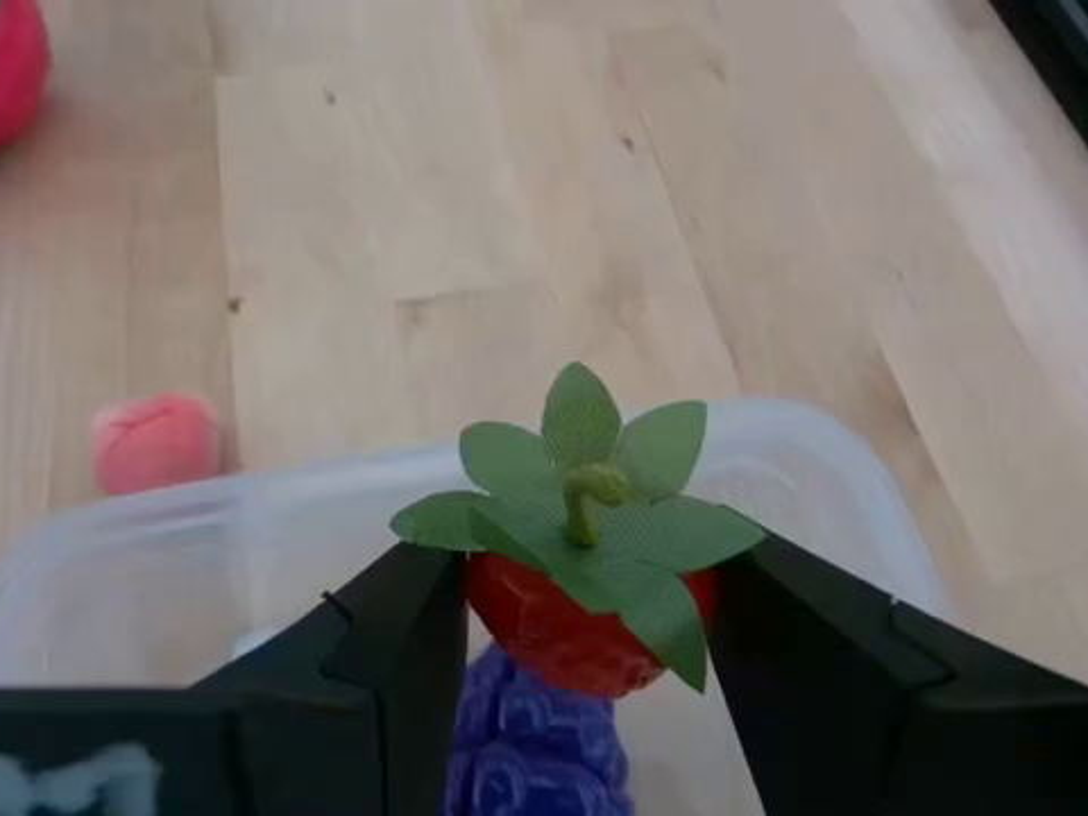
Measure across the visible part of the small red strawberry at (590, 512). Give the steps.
Actual size ≈ 3.5 cm
Edges: (511, 427), (703, 632)
Size in the image = √((703 - 511)² + (632 - 427)²) = 281 px
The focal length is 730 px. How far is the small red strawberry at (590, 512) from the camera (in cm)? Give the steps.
Depth = focal length · actual size / size in the image = 730 · 3.5 / 281 = 9.1 cm
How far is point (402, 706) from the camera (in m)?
0.066
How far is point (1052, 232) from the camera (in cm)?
24.3
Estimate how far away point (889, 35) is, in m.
0.279
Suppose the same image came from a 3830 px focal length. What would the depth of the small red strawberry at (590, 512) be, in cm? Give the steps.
Depth = focal length · actual size / size in the image = 3830 · 3.5 / 281 = 47.7 cm
